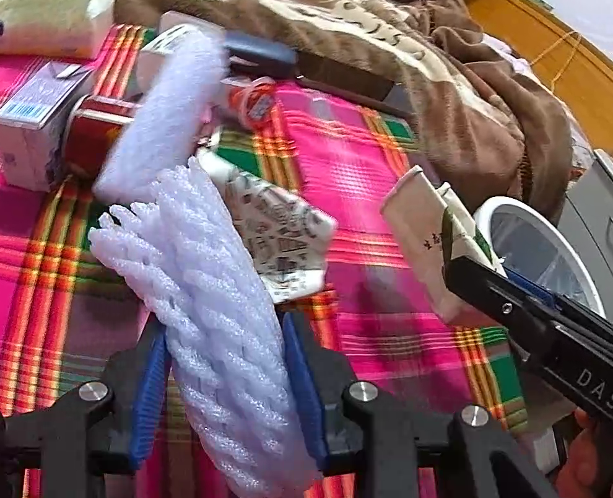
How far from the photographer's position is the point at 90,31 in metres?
0.25

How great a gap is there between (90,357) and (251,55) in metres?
0.31

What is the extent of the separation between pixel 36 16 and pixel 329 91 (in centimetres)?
30.7

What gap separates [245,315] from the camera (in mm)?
104

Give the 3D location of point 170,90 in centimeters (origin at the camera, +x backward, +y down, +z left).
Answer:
(-16.3, -7.6, 6.3)

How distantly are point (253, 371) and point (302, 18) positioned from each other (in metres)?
0.72

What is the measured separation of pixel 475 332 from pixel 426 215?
4.82 inches

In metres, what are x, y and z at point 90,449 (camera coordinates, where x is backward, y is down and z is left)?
(-0.057, 0.039, 0.039)

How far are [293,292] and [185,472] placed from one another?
10.5 centimetres

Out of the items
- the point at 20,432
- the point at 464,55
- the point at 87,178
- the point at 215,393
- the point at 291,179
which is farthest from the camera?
the point at 464,55

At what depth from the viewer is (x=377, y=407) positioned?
0.08 m

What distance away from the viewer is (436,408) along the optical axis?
209mm

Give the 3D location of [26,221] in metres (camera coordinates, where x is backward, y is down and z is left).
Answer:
(-0.171, -0.013, 0.154)

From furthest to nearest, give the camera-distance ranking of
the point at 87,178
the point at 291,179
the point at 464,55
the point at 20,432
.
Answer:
the point at 464,55, the point at 291,179, the point at 87,178, the point at 20,432

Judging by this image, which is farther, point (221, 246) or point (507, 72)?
point (507, 72)

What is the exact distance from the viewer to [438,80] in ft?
2.34

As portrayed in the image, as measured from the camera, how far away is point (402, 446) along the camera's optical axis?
6.5 centimetres

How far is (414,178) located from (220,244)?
0.396 feet

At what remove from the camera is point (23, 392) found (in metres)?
0.12

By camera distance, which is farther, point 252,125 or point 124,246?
point 252,125

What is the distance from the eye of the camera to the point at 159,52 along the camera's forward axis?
239mm

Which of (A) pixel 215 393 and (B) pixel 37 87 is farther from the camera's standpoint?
(B) pixel 37 87

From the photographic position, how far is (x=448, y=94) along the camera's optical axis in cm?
70.5
